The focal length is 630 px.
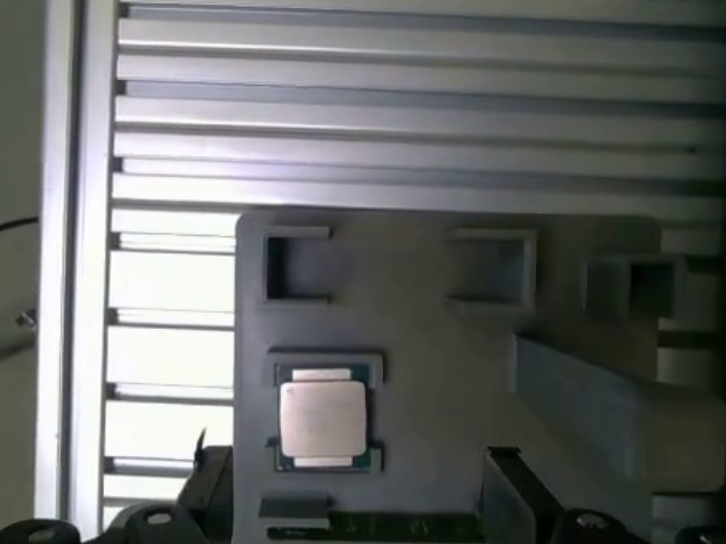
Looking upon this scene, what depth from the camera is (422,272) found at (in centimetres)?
32.5

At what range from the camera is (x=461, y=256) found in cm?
32.6

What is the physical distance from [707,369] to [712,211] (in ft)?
0.271

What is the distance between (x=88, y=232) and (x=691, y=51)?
1.066 ft

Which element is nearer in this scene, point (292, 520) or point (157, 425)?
point (292, 520)

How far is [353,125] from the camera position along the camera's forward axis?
1.069 ft

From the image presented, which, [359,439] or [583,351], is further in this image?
[583,351]

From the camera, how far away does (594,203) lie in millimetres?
336

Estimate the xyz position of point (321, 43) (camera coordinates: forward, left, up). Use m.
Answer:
(0.323, 0.022, 0.117)

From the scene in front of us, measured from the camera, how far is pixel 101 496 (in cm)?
32.3

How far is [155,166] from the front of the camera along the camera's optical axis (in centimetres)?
32.0

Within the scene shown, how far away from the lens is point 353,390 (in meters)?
0.309

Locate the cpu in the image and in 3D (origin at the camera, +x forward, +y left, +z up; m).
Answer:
(321, 417), at (0.308, 0.021, -0.071)

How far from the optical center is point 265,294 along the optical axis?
0.929 feet

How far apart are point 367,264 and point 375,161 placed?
0.053 metres

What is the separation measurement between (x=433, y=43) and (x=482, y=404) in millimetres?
187

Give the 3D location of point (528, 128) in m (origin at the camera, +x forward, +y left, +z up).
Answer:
(0.333, -0.085, 0.074)
